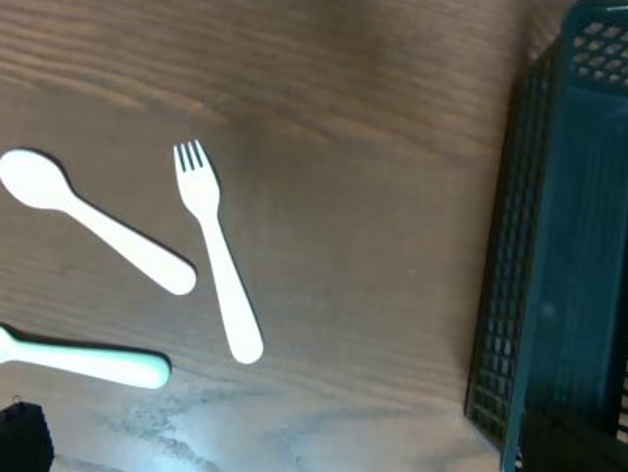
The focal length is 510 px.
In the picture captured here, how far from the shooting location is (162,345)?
0.345 meters

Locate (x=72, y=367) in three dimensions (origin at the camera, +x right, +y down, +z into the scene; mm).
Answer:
(-164, 89, 332)

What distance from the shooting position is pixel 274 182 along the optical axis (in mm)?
366

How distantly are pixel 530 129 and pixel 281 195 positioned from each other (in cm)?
17.2

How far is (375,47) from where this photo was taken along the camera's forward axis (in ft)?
1.263

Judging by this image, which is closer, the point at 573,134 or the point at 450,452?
the point at 450,452

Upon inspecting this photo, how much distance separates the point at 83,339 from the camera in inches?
13.29

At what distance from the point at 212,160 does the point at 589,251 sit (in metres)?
0.286

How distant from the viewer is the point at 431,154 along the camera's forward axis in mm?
384

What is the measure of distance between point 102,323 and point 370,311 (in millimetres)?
188

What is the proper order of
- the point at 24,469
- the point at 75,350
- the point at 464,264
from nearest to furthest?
the point at 24,469, the point at 75,350, the point at 464,264

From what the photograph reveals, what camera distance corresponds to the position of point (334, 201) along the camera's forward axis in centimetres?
37.1

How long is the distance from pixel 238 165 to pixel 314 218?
6.6 cm

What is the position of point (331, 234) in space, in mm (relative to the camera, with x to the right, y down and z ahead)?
(12, -1, 368)

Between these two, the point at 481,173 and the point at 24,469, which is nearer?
the point at 24,469

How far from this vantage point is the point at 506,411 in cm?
29.7

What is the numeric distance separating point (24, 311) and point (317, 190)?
0.220m

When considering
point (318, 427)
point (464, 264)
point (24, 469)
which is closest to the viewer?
point (24, 469)

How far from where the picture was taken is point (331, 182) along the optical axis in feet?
1.218

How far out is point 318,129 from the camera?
1.226 ft

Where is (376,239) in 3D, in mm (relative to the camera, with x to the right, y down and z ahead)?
(44, 2, 373)

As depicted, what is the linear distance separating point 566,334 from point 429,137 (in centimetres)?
17.6
